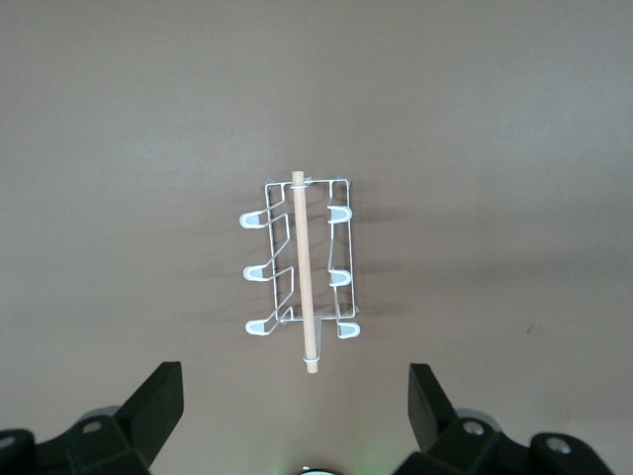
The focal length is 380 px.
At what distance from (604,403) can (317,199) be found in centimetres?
61.1

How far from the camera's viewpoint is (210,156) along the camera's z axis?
0.61 m

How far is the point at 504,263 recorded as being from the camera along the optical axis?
628 mm

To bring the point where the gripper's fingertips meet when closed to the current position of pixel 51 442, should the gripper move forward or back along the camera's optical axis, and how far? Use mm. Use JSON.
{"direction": "back", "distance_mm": 57}

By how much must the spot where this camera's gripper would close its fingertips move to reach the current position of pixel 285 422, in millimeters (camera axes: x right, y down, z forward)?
(-51, 262, 523)

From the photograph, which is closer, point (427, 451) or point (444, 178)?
point (427, 451)

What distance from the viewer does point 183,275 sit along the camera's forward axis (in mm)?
648

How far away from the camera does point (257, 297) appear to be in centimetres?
65.1

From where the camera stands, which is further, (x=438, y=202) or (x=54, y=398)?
(x=54, y=398)

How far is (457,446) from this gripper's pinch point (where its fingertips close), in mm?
81

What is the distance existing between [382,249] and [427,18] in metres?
0.36

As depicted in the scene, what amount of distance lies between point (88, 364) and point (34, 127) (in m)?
0.41

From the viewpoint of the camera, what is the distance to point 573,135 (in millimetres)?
592

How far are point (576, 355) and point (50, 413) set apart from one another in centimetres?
94.2

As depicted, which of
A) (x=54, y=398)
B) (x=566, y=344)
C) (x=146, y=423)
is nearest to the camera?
(x=146, y=423)

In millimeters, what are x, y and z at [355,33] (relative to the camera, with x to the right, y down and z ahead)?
(55, -316, 578)

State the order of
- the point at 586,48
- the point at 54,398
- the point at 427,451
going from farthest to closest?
1. the point at 54,398
2. the point at 586,48
3. the point at 427,451

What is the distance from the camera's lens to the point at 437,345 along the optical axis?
25.76 inches

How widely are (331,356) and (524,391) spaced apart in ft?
1.12

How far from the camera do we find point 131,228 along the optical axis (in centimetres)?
63.8

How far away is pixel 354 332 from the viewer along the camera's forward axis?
48.7 cm

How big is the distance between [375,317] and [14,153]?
2.146ft

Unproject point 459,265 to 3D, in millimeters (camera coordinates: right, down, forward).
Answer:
(230, 39, 631)

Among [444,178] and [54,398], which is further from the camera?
[54,398]

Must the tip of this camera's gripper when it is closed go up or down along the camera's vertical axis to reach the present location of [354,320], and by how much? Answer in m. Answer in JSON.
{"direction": "down", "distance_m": 0.071}

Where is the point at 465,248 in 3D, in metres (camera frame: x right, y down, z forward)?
(0.238, 0.012, 0.626)

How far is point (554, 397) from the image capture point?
0.66 metres
